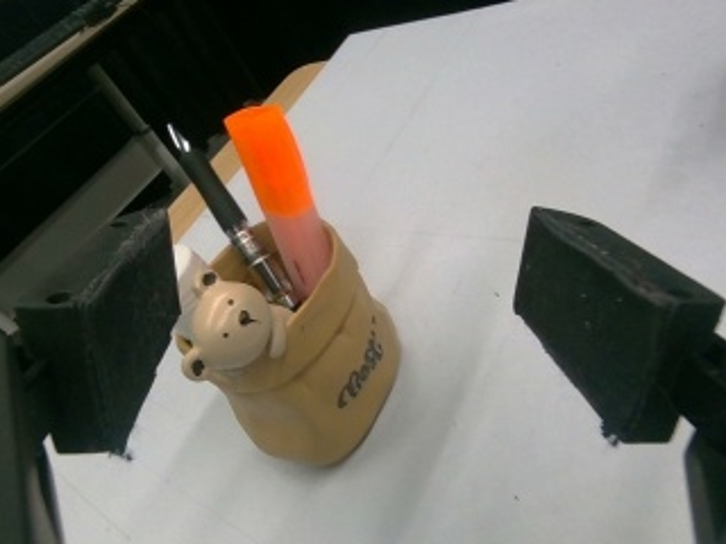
Q: Give me the range from the camera to the black pen at (218, 216). [centimetres] Just the number.
A: 20.9
Q: Please compare the surface at (53, 125) and the tan bear-faced pen holder at (311, 370) and say which is nearer to the camera.
A: tan bear-faced pen holder at (311, 370)
Q: i need the depth for the orange highlighter at (282, 191)
[centimetres] Just the number.
A: 18.2
Q: Which is nearer to us in this shot, the surface at (382, 159) or the surface at (189, 116)?
A: surface at (382, 159)
Q: Compared with the surface at (41, 302), is the surface at (76, 41) closer to the camera? Reply YES or NO.
A: NO
Q: in the picture how much farther away the surface at (173, 30) is than the surface at (289, 352)
[centimetres] Just the number.
A: 180.9
Q: How long would a straight line from the orange highlighter at (282, 191) to the black pen at (218, 216) be? [centimetres] Just the number.
A: 4.3
